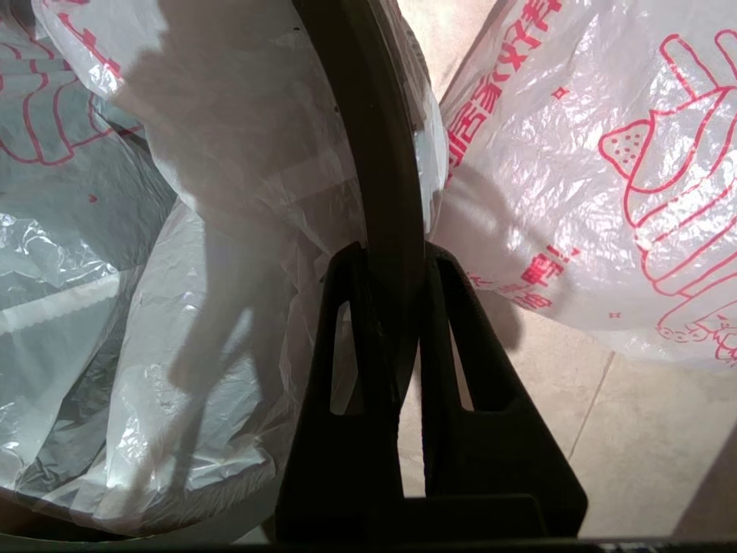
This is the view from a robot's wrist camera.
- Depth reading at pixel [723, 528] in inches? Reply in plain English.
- Around 24 in.
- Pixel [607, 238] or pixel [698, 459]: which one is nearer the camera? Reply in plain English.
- Pixel [607, 238].
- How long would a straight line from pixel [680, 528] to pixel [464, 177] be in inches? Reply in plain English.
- ~23 in
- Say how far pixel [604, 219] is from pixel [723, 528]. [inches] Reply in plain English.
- I get 22 in.
